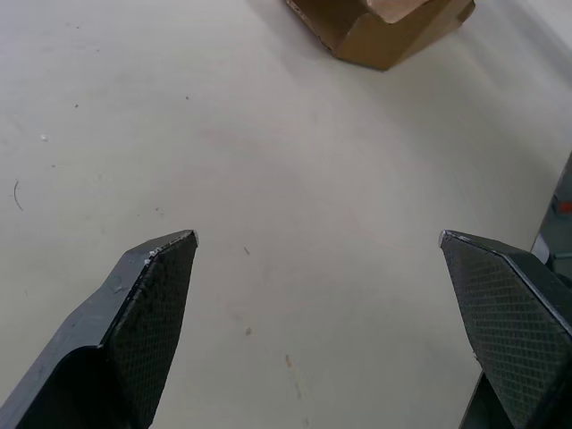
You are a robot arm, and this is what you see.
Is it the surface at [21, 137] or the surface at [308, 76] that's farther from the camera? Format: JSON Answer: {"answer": "surface at [308, 76]"}
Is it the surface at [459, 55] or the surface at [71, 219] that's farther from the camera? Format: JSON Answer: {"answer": "surface at [459, 55]"}
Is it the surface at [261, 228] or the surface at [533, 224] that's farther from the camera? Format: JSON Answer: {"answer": "surface at [533, 224]"}
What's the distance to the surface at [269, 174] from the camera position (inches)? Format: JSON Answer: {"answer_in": 5.9}
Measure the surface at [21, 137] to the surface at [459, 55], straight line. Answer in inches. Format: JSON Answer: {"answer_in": 11.1}
